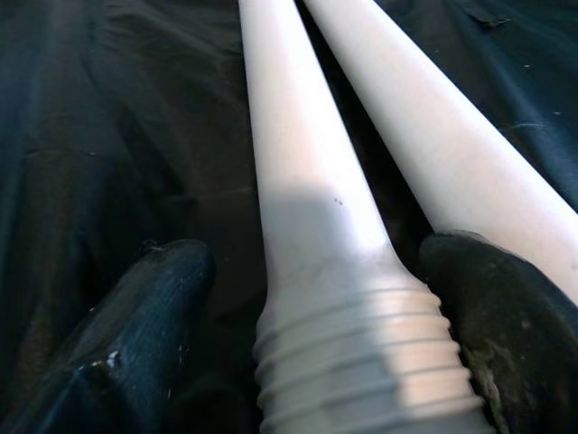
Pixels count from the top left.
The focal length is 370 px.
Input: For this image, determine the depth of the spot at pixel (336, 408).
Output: It's 65mm away.
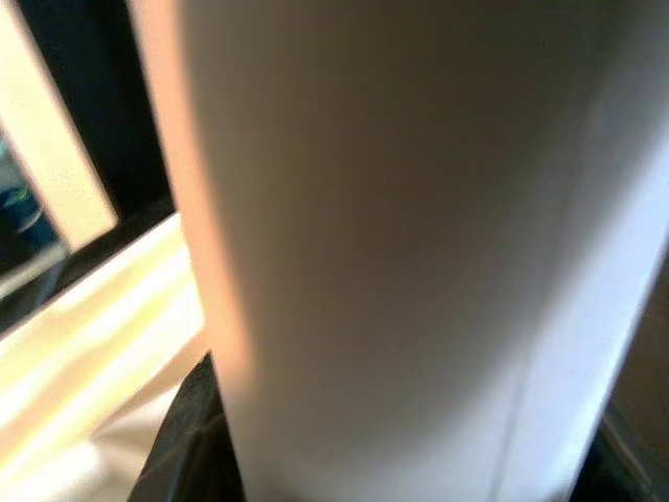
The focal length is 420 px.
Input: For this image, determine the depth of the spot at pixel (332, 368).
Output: It's 53mm away.
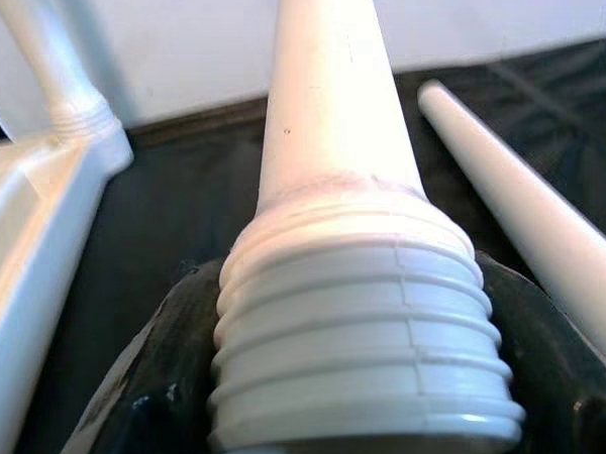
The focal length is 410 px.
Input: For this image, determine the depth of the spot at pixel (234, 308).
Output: It's 63mm away.
